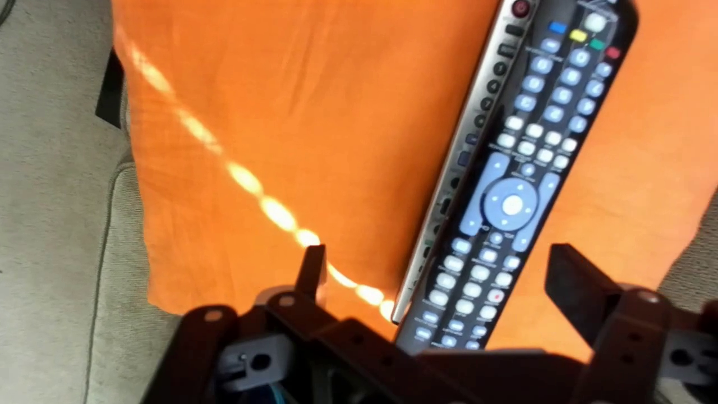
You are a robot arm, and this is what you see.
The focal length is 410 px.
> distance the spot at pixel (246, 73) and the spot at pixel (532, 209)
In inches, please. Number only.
6.3
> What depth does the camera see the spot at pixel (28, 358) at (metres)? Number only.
1.156
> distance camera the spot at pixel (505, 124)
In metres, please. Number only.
0.190
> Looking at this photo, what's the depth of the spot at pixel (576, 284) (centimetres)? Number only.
13.7
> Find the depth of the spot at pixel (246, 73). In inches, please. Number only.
8.4
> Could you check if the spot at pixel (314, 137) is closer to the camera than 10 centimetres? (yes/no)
No
